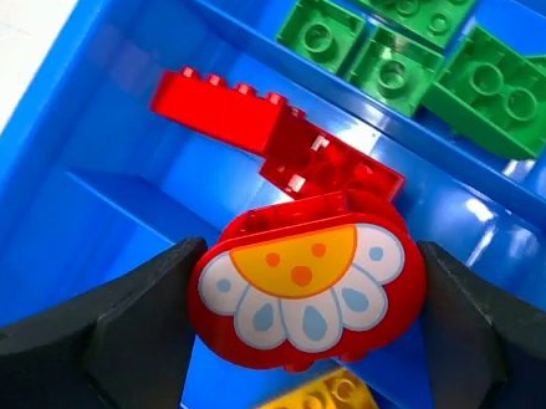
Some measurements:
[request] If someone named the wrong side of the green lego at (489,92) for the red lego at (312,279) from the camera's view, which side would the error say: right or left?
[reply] Right
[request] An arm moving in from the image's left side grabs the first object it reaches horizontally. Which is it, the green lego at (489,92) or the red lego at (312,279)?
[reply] The red lego
